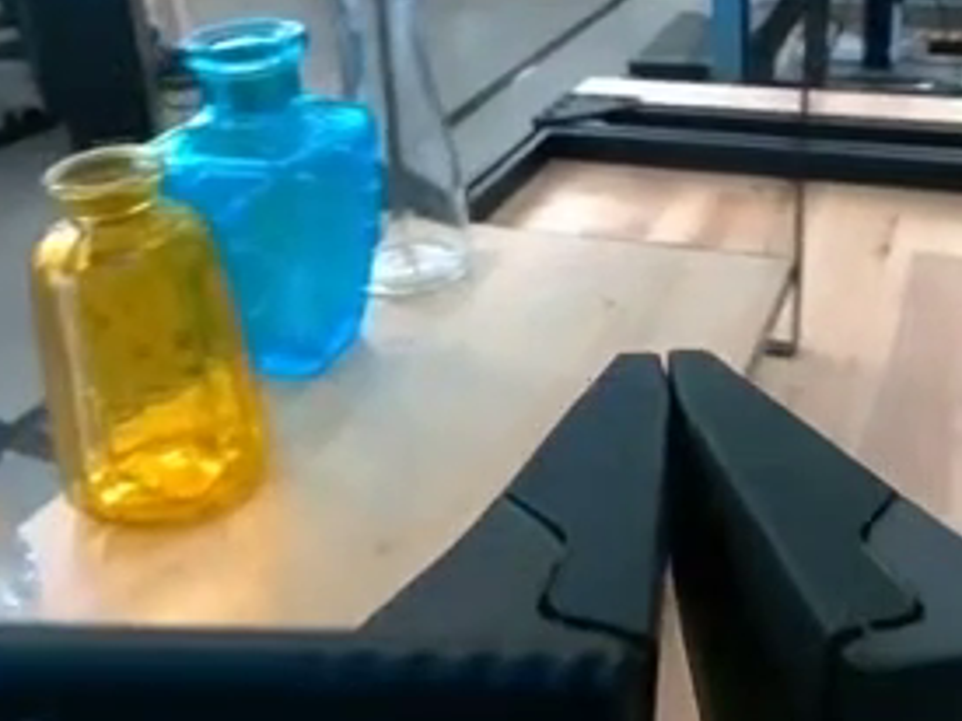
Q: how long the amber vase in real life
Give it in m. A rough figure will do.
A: 0.11 metres
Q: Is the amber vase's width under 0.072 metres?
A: Yes
